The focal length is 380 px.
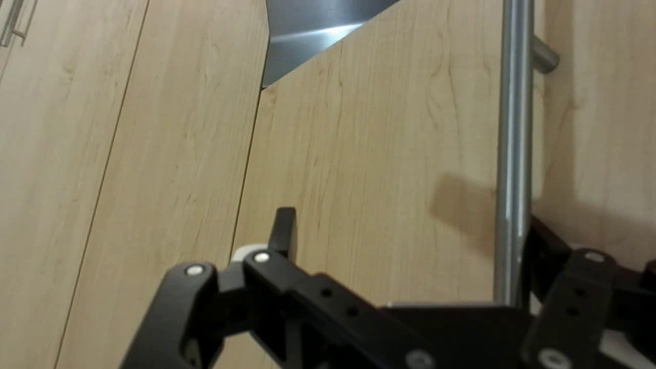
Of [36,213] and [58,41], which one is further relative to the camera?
[58,41]

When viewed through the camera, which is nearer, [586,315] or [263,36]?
[586,315]

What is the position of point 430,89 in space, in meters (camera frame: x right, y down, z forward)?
(0.098, -0.094, 0.370)

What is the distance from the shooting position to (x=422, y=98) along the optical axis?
1.219ft

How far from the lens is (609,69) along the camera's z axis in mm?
308

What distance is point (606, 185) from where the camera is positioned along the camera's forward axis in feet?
0.95

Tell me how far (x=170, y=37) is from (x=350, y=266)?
45.0 centimetres

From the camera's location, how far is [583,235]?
0.29 m

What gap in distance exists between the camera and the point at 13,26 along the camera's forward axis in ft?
2.63

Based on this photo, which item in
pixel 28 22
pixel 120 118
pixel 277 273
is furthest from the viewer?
pixel 28 22

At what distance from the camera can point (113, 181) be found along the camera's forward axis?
0.54 m

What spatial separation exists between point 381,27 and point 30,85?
693 mm

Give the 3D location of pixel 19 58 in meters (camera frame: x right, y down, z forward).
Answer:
(-0.629, -0.256, 0.761)

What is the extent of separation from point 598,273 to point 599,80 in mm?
272

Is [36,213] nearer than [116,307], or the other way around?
[116,307]

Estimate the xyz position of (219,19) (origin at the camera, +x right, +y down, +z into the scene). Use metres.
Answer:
(-0.157, -0.234, 0.531)

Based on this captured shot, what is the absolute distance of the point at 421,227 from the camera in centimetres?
34.0

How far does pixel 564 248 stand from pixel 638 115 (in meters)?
0.24

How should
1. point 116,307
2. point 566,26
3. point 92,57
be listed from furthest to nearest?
point 92,57
point 116,307
point 566,26

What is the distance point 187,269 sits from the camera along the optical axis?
0.343 ft

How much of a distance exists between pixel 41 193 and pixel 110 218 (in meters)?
0.18

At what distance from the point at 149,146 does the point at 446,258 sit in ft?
1.39

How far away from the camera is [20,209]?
620mm
